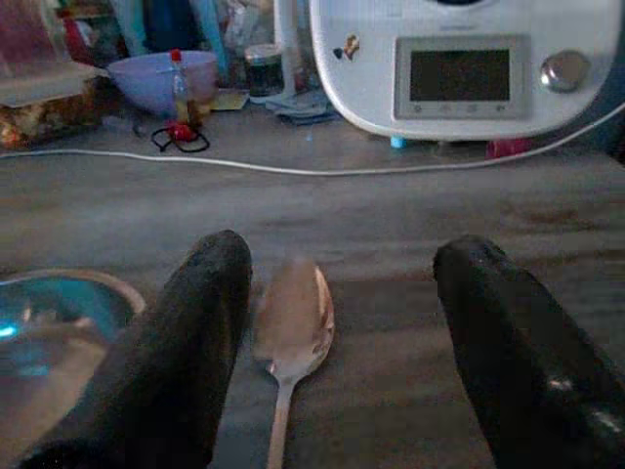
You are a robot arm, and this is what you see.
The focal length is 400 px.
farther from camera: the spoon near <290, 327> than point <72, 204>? no
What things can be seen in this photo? A spoon, a shiny metal dish, a purple bowl, a white appliance with a screen, a small bottle with a red cap, a jar and a white cable are in view on a counter.
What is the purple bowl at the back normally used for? Holding or mixing food
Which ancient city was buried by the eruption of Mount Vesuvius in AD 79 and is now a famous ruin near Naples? Pompeii was buried by the eruption of Mount Vesuvius in AD 79.
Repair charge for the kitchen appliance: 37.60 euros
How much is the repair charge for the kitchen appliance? The repair charge is 37.60 euros.
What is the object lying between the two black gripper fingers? A metal spoon
